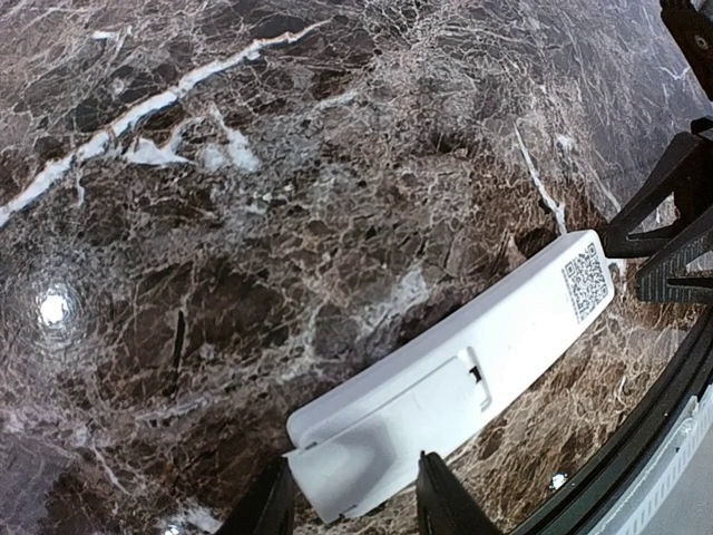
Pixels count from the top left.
> I'd like to know the distance between the surface at (406, 489) and the surface at (106, 60). Use cm.
19.1
> Measure the surface at (252, 414) to the surface at (183, 288), straight line. Use cm.
4.4
> Now determine: the surface at (183, 288) or the surface at (396, 69), which is farther from the camera?
surface at (396, 69)
> Tell me the distance between the surface at (322, 318) and the surface at (396, 69). Use cm.
10.2
